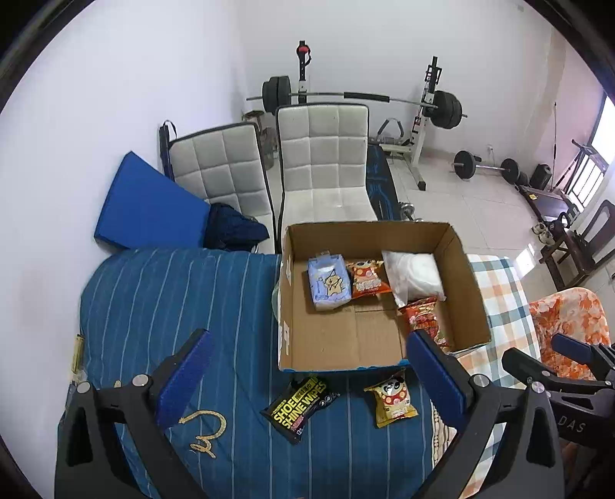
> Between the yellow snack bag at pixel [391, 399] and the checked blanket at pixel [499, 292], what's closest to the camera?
The yellow snack bag
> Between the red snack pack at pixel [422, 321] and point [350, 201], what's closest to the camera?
The red snack pack at pixel [422, 321]
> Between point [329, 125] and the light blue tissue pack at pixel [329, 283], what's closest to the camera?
The light blue tissue pack at pixel [329, 283]
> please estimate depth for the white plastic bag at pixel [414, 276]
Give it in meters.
~0.407 meters
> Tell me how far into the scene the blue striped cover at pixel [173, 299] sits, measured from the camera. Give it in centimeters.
~45.2 centimeters
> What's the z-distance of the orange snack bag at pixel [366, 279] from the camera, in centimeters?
~42.8 centimeters
